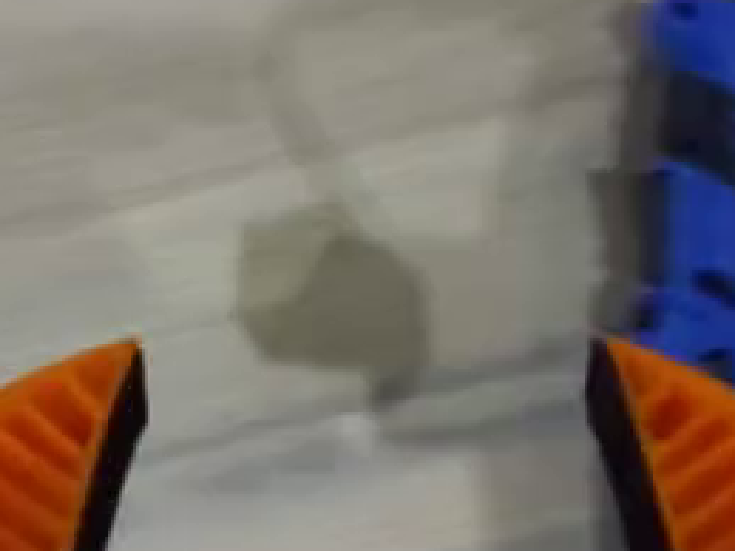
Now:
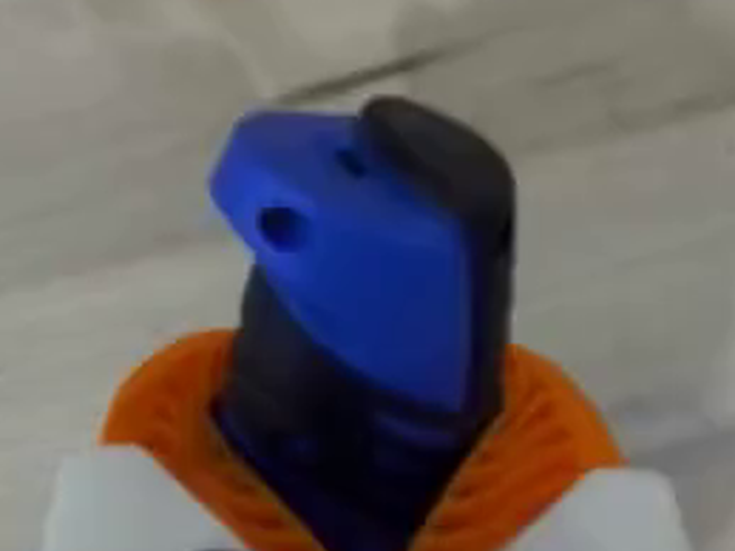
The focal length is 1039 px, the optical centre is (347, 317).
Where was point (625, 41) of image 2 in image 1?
out of view
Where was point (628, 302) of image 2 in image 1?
out of view
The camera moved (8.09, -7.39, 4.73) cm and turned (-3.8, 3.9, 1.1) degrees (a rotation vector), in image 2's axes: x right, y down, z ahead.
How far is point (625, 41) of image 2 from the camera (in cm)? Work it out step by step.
In image 1: out of view, so can't triangulate
Estimated depth ~ 28.7 cm
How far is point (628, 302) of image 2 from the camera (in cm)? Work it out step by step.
In image 1: out of view, so can't triangulate
Estimated depth ~ 30.7 cm
